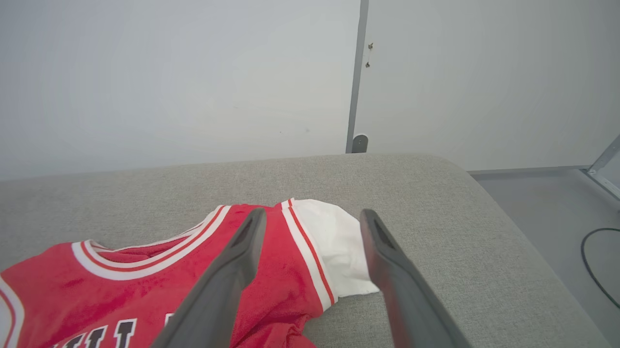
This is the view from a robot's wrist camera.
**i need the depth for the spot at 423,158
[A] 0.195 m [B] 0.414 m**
B

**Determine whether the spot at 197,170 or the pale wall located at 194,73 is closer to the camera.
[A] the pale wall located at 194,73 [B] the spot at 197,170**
B

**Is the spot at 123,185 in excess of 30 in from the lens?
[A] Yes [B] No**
B

